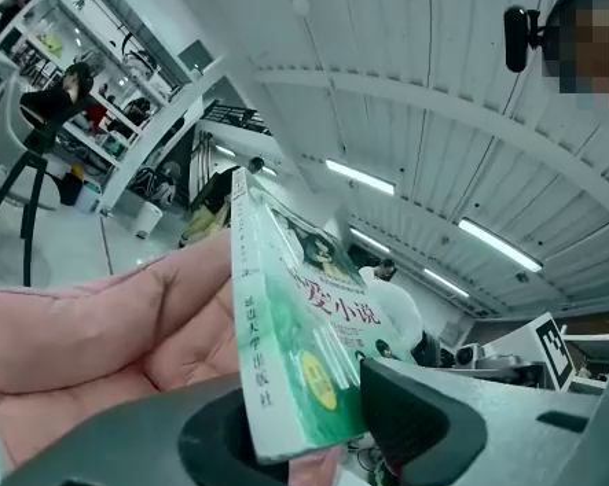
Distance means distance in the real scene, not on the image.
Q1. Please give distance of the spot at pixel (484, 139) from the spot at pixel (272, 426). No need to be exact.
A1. 2.38m

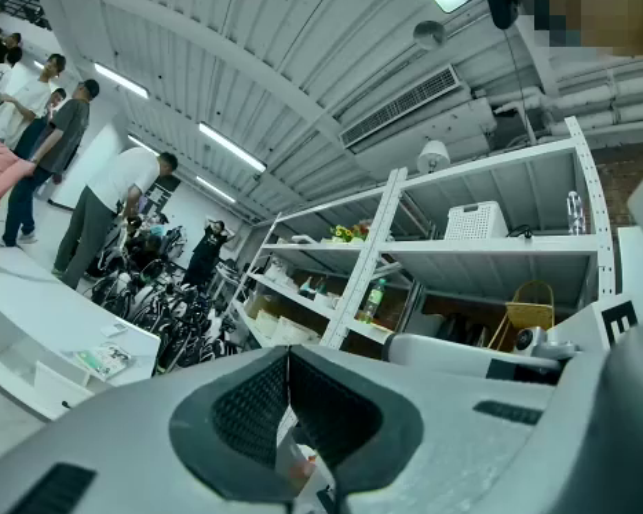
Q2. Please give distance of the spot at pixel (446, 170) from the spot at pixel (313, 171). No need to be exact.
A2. 2.37m

